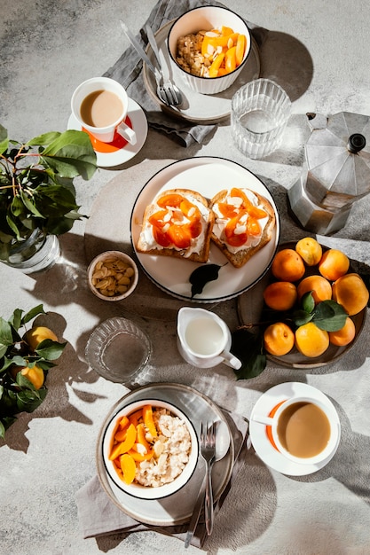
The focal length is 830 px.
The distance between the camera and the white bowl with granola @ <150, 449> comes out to 1.2 m.
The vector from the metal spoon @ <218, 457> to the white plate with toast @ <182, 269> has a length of 0.3 m.
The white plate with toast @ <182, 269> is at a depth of 1.3 m.
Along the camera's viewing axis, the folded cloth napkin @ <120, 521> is 1.3 m out.
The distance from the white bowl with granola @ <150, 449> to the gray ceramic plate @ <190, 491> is 0.1 m.
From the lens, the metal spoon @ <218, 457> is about 1.3 m away.
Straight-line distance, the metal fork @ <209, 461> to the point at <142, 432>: 0.1 m.
